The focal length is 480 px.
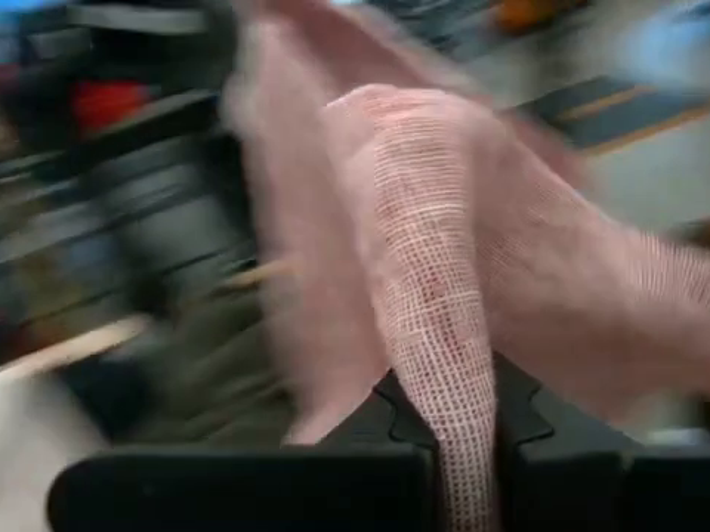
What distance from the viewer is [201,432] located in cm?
48.3

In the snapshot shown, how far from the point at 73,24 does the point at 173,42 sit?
52 millimetres

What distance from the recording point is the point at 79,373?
23.49 inches

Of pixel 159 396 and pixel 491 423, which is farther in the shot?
pixel 159 396

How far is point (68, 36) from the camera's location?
273 mm

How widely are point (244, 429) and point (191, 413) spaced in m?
0.075

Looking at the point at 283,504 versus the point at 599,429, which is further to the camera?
the point at 599,429

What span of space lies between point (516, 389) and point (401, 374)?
0.060 ft

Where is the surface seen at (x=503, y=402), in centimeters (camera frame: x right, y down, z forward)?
(2.2, 2.0, 6.9)

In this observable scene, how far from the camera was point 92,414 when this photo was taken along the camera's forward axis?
55.9 centimetres

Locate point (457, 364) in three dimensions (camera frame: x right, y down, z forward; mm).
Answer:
(17, 16, 76)

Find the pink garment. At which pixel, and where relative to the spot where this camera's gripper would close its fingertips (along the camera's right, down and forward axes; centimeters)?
(445, 387), offset (-0.7, -0.2, -3.6)

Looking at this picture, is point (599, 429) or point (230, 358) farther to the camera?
point (230, 358)

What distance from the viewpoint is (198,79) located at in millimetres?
277

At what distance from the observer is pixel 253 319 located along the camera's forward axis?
547 mm

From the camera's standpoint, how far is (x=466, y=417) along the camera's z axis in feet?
0.223

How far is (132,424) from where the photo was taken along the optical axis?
0.559 meters

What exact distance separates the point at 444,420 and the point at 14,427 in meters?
0.428
